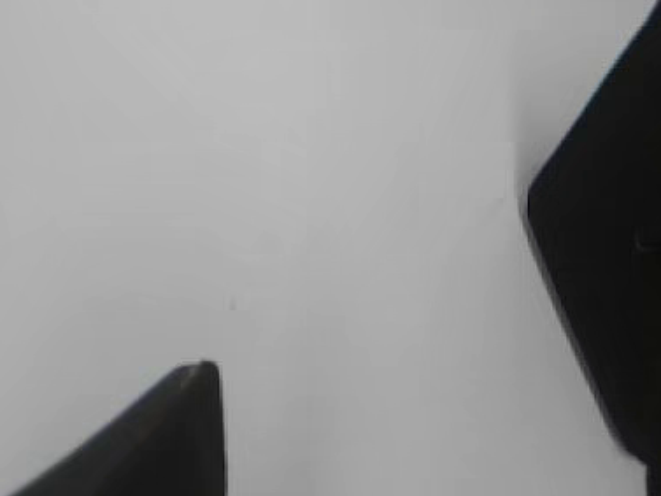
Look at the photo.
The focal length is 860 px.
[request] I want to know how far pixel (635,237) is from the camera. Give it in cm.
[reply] 33.8 centimetres.
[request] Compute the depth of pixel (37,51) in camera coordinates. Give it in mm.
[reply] 474 millimetres.
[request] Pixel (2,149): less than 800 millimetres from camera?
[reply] yes
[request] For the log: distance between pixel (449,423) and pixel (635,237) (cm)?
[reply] Straight line: 11.0 centimetres.
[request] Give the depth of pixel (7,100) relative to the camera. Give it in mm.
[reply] It's 450 millimetres away.
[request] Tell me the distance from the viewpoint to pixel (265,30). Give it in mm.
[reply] Its depth is about 507 millimetres.
